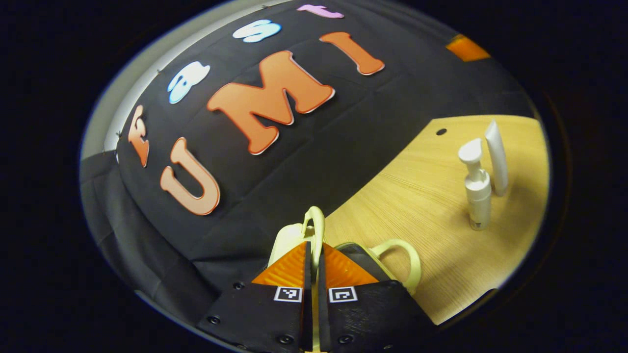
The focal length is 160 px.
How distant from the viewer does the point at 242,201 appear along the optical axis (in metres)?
0.59

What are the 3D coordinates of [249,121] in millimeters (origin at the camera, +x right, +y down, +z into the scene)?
(-223, -231, 486)

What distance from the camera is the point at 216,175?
0.54 metres

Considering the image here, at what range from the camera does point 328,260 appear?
0.353ft

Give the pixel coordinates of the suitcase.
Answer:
[314,230]

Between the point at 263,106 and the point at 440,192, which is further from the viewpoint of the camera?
the point at 263,106

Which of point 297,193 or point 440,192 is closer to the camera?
point 440,192

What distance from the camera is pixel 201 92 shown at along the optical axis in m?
0.42

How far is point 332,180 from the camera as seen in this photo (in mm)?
604

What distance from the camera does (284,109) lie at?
0.49m

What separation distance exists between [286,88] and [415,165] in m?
0.55

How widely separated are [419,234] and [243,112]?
668mm

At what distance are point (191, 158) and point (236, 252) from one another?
562 mm

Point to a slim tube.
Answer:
(497, 157)

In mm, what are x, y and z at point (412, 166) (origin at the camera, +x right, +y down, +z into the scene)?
(356, -54, 483)

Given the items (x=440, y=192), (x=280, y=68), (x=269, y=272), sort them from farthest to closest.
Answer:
(x=280, y=68) > (x=440, y=192) > (x=269, y=272)

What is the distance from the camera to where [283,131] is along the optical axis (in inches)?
20.51

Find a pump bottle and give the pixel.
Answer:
(477, 191)

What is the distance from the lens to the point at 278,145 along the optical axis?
0.54 m

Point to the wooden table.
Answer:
(422, 196)

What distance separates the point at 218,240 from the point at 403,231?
2.605 feet
